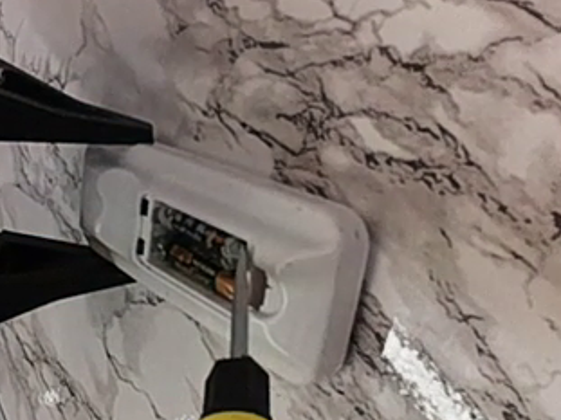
whats closer to the camera point (40, 15) or point (451, 18)
Reply in plain English.
Answer:
Point (451, 18), by the look of it.
what depth is point (38, 374) at
Reply in plain English.
Answer:
I'd estimate 32.6 centimeters.
what depth is point (217, 8) at
Reply in plain English.
Answer:
20.9 centimeters.
At what distance from the camera does point (44, 128) appear? Reply in plain English.
Answer:
I'd say 19.5 centimeters.
Give me the depth of point (524, 202). Reply in plain English.
Answer:
Point (524, 202) sits about 13.1 centimeters away.
